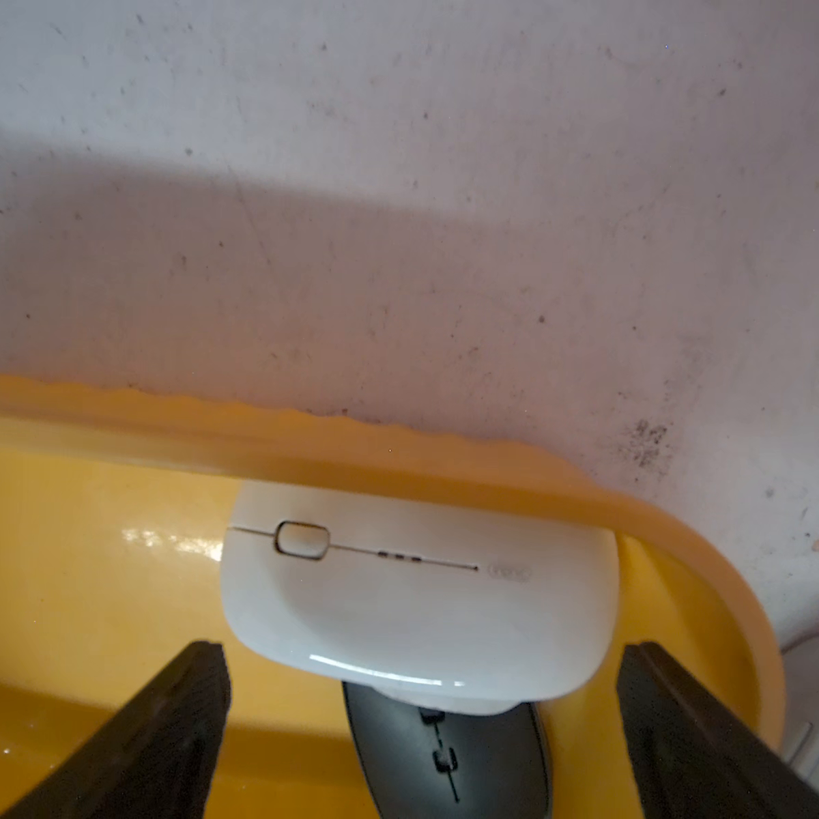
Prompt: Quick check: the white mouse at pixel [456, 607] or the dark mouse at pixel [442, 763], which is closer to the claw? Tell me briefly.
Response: It would be the white mouse.

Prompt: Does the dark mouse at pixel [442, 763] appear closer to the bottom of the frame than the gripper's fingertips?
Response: Yes.

